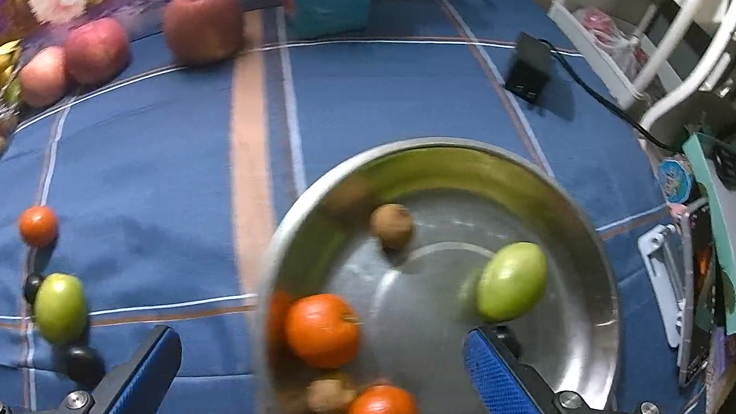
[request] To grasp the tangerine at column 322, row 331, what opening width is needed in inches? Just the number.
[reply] 1.5
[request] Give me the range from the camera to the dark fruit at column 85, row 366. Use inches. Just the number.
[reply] 6.5
